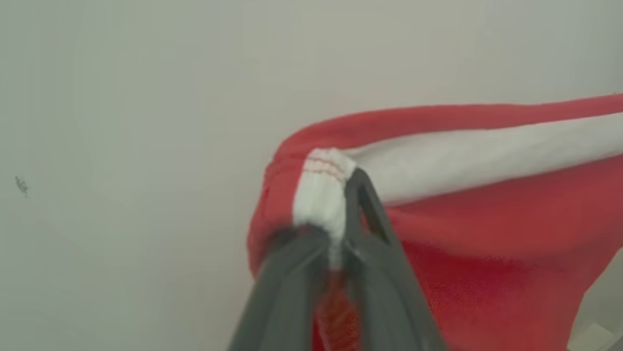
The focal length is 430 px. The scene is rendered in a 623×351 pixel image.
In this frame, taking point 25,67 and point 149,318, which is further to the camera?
point 149,318

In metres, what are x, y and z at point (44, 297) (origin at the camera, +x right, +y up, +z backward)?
(-0.145, -0.067, -0.231)

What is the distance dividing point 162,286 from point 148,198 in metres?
0.06

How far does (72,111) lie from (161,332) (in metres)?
0.15

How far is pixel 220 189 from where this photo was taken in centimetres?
26.8

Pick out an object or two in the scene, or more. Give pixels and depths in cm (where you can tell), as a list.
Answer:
- red garment (501, 254)
- pale wall (106, 10): 20.6 cm

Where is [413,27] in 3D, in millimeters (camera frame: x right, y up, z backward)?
(77, 111, -316)

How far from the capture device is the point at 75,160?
221 millimetres

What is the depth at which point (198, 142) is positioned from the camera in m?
0.25

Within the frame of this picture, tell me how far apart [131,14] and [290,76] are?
0.10m

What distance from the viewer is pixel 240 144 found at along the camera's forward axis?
26.6 centimetres

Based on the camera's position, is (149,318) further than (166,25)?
Yes

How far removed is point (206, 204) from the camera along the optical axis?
0.872 feet

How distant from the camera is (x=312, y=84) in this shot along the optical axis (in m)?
0.28

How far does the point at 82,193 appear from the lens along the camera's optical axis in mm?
227

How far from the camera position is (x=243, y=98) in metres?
0.26

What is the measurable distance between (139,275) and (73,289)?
3.6cm
